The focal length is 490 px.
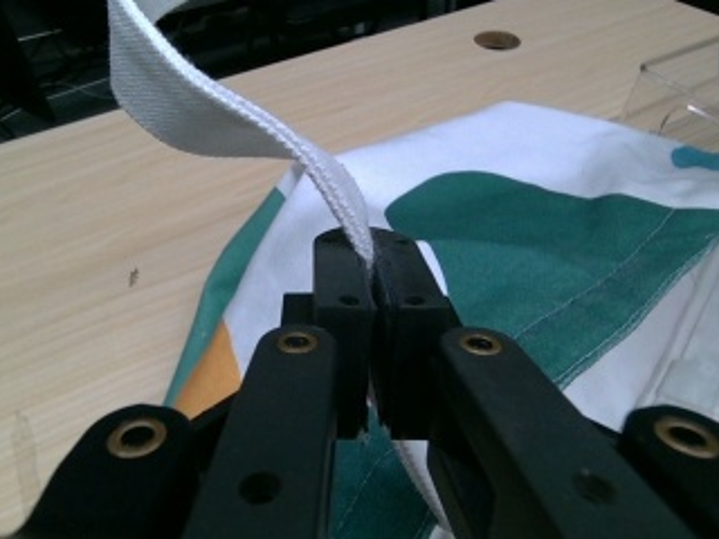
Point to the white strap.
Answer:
[223,120]

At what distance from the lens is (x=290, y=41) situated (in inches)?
46.00

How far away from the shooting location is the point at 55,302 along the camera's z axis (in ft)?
0.991

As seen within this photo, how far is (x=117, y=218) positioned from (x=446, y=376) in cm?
34.3

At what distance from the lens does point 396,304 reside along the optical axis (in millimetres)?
84

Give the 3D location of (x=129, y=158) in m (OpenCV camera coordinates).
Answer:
(-0.195, -0.094, 0.400)

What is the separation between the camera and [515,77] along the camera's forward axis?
49.2cm

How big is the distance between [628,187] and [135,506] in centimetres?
26.5

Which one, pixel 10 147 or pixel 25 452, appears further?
pixel 10 147

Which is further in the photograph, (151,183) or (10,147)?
(10,147)

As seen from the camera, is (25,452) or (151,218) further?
(151,218)

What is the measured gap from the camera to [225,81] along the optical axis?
0.485m

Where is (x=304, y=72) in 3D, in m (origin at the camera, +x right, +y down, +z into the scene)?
(-0.057, -0.201, 0.496)

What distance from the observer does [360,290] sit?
8.9 cm

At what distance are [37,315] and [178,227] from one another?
0.108 metres

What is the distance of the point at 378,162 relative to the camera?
0.872 ft

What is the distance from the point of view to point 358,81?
0.485 m

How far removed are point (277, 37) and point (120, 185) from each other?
0.932 m
